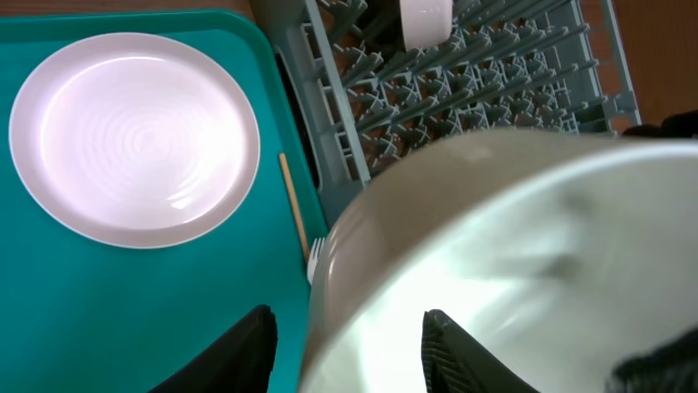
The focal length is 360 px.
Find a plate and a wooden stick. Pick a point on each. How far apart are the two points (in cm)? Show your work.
Plate: at (134, 131), depth ≈ 31.1 cm
Wooden stick: at (281, 156), depth ≈ 37.1 cm
Difference in the image plane ≈ 12.0 cm
Depth difference = 37.1 - 31.1 = 6.0 cm
Total distance = sqrt(difference in the image plane^2 + depth difference^2) = sqrt(12.0^2 + 6.0^2) = 13.4 cm
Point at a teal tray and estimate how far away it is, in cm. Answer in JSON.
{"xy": [115, 311], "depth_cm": 29.8}
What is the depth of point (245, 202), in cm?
35.3
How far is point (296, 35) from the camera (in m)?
0.326
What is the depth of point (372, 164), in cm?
41.3
